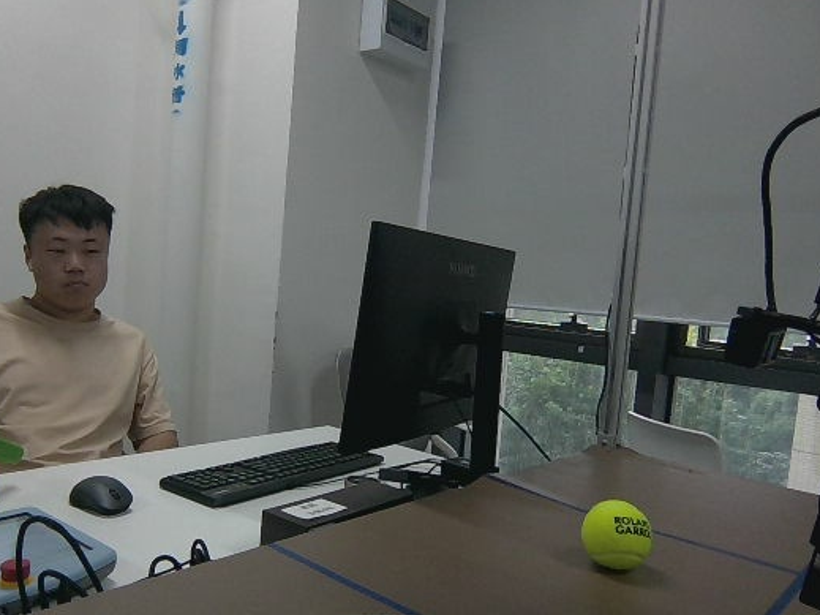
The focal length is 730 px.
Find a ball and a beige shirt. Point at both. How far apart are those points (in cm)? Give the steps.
Ball: at (615, 527), depth: about 71.8 cm
Beige shirt: at (63, 388), depth: about 159.9 cm
Difference in the image plane: about 89.9 cm
Depth difference = 159.9 - 71.8 = 88.1 cm
Distance = sqrt(difference in the image plane^2 + depth difference^2) = sqrt(89.9^2 + 88.1^2) = 125.9 cm
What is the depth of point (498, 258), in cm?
131.5
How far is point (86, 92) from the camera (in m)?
2.467
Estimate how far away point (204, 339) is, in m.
2.569
